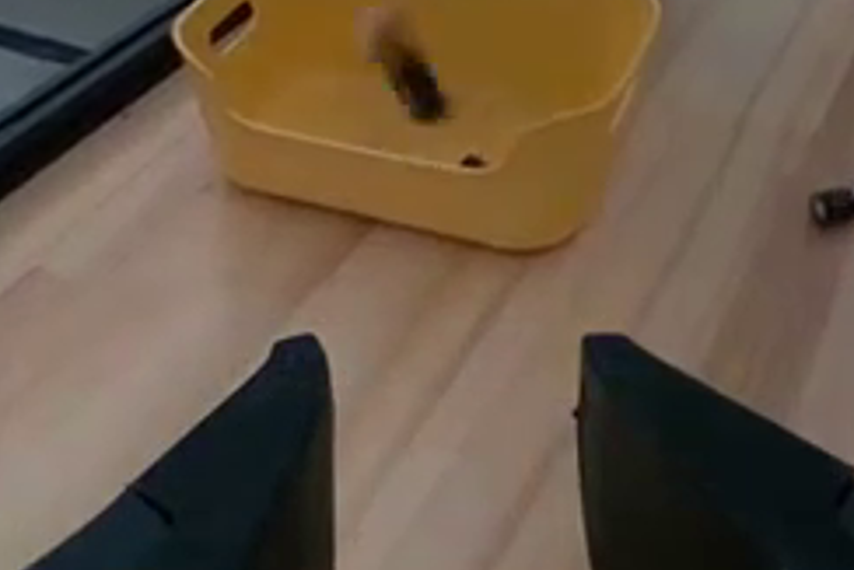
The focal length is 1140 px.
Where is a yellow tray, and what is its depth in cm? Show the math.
Pixel: (530, 29)
Edge pixels: (176, 23), (619, 125)
Apparent size = sqrt((619 - 176)^2 + (125 - 23)^2) = 455 px
Real size ≈ 15.7 cm
Distance = focal length * real size / apparent size = 1140 * 15.7 / 455 = 39.3 cm
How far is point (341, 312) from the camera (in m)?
0.355
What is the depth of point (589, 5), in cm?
40.3
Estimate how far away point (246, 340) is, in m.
0.349
